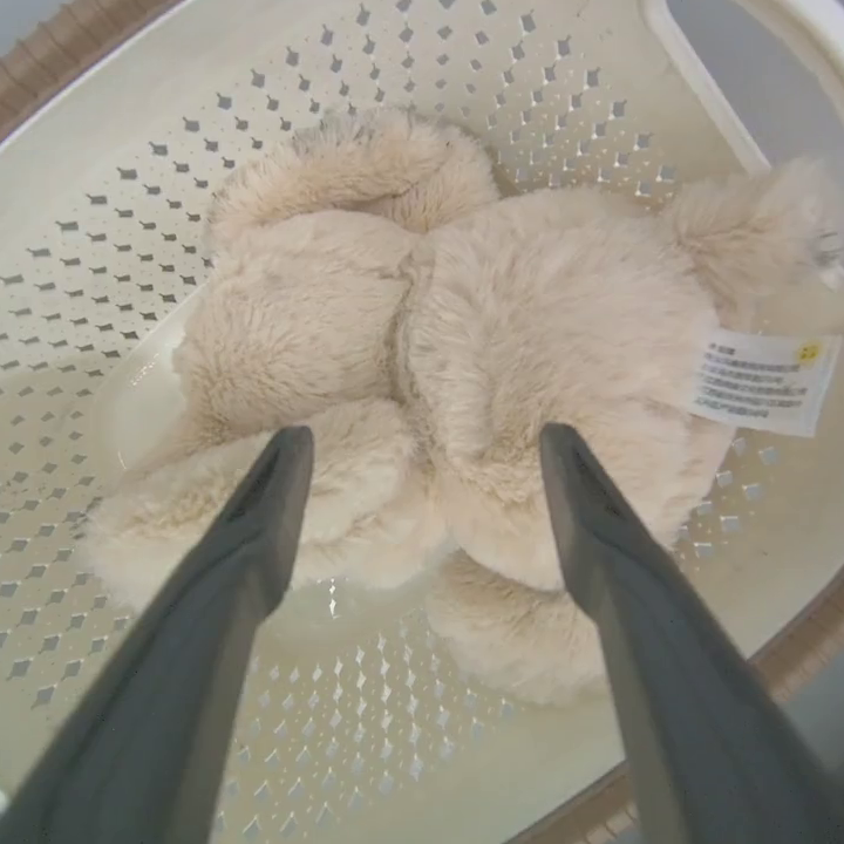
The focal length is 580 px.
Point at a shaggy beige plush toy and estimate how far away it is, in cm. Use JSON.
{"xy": [489, 351], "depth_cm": 16.4}
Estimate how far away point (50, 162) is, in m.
0.157
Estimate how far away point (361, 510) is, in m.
0.160
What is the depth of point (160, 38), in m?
0.143
